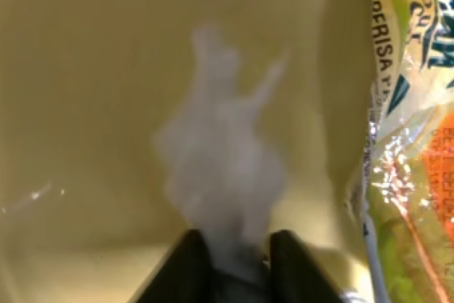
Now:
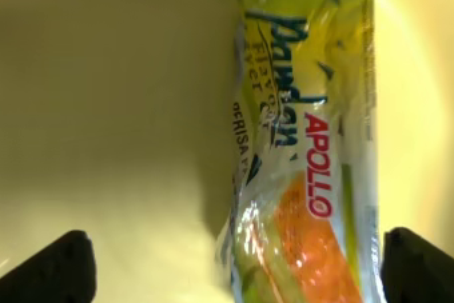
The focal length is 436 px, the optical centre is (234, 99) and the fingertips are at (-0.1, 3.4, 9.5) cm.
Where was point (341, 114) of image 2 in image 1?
out of view
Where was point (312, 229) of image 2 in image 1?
out of view
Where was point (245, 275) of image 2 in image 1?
[381, 228]
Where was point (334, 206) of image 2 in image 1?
out of view
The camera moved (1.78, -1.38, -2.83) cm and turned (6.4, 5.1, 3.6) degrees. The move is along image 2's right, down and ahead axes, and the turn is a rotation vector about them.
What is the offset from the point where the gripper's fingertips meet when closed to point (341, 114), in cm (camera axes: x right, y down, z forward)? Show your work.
Match in image 1: out of view, so can't triangulate
Estimated depth ≈ 11.9 cm
Right of the camera = (x - centre x) · depth / focal length = (341 - 234) · 11.9 / 436 = 2.9 cm
Down from the camera = (y - centre y) · depth / focal length = (114 - 99) · 11.9 / 436 = 0.4 cm
From the fingertips = (right, down, depth) - fingertips = (2.9, 0.4, 11.9) - (-0.1, 3.4, 9.5) = (3.0, -3.0, 2.4) cm
Between the fingers? no
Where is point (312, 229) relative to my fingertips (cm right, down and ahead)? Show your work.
Match in image 1: out of view, so can't triangulate
Estimated depth ≈ 11.6 cm
Right of the camera = (x - centre x) · depth / focal length = (312 - 234) · 11.6 / 436 = 2.1 cm
Down from the camera = (y - centre y) · depth / focal length = (229 - 99) · 11.6 / 436 = 3.5 cm
From the fingertips = (right, down, depth) - fingertips = (2.1, 3.5, 11.6) - (-0.1, 3.4, 9.5) = (2.2, 0.1, 2.1) cm
Between the fingers? no
